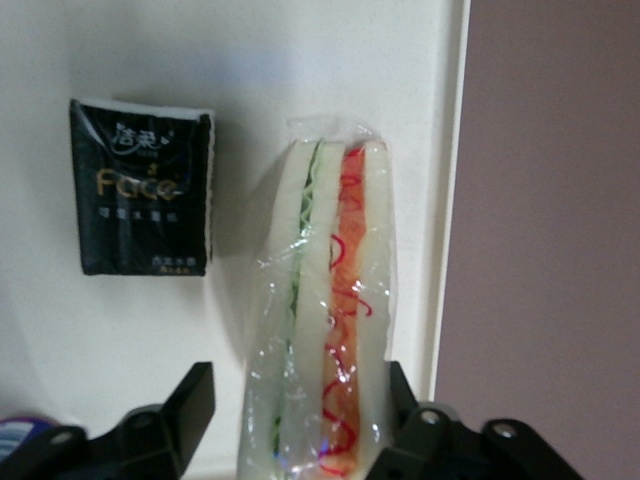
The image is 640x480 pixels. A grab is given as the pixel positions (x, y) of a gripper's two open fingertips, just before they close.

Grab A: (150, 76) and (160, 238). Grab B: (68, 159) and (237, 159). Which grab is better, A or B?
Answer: B

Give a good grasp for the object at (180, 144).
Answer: [[66, 173], [241, 167]]

